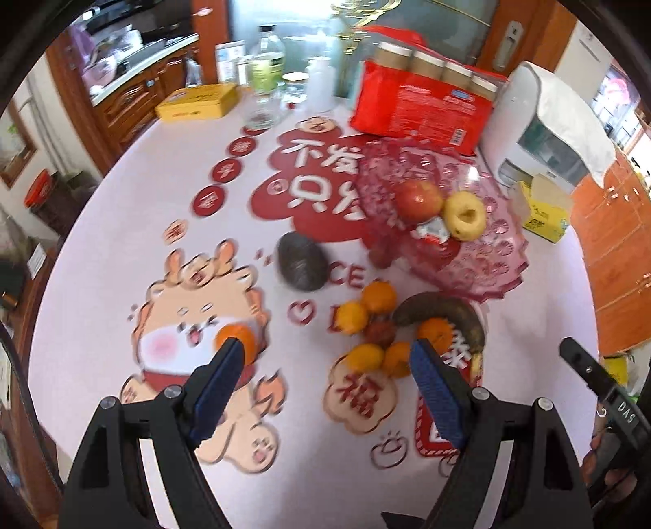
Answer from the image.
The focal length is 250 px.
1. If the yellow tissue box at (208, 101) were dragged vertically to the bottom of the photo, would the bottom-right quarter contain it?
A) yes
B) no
B) no
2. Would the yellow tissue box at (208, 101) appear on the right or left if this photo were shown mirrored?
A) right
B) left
A) right
